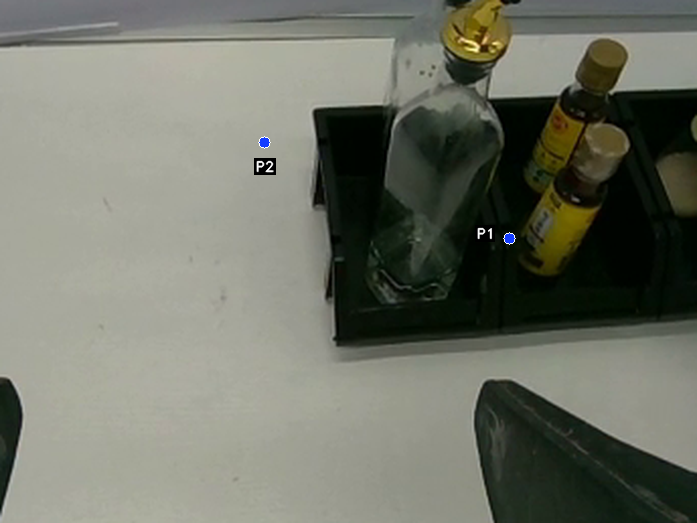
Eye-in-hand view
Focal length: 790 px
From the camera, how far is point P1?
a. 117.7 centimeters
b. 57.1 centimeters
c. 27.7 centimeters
b. 57.1 centimeters
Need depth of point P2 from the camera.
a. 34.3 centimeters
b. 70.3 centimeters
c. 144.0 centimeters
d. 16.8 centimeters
b. 70.3 centimeters
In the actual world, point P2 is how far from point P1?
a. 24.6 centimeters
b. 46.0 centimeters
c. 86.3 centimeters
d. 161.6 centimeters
a. 24.6 centimeters
